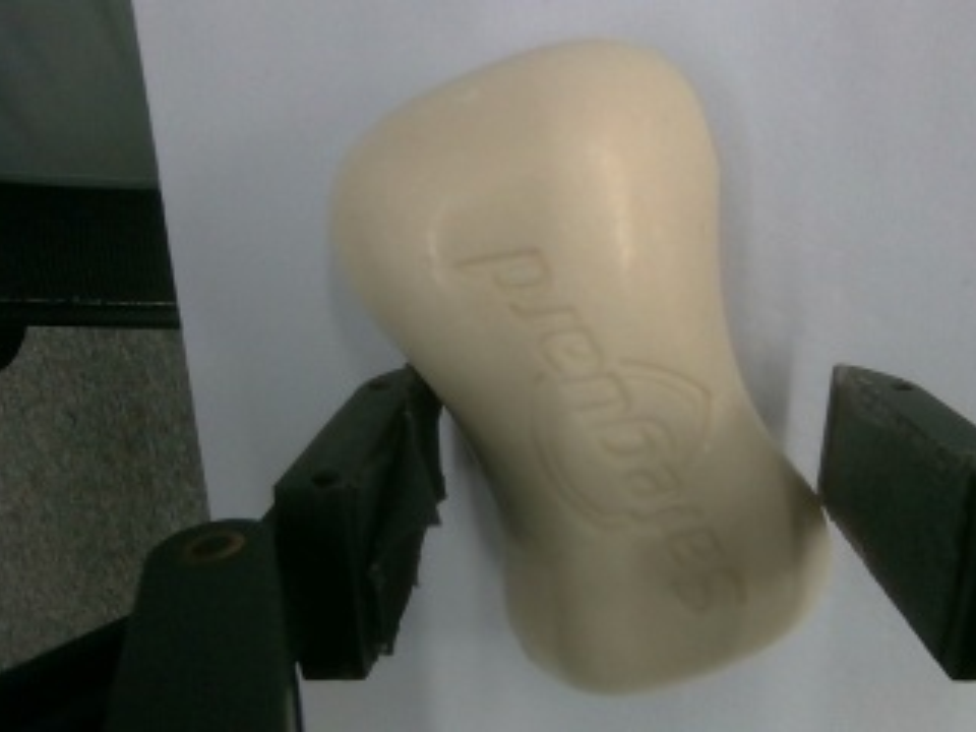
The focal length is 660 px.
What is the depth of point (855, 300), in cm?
11.6
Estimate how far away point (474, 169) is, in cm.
8.6
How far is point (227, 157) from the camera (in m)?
0.103
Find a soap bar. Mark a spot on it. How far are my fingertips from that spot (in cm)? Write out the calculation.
Where the fingertips would meet: at (621, 416), depth: about 11.2 cm
Soap bar: at (529, 190), depth: about 8.6 cm
Forward = object depth - fingertip depth = 8.6 - 11.2 = -2.6 cm
Right of the fingertips: about -1.4 cm
Down from the fingertips: about -3.1 cm
Total distance = sqrt(forward^2 + right^2 + down^2) = sqrt((-2.6)^2 + (-1.4)^2 + (-3.1)^2) = 4.3 cm
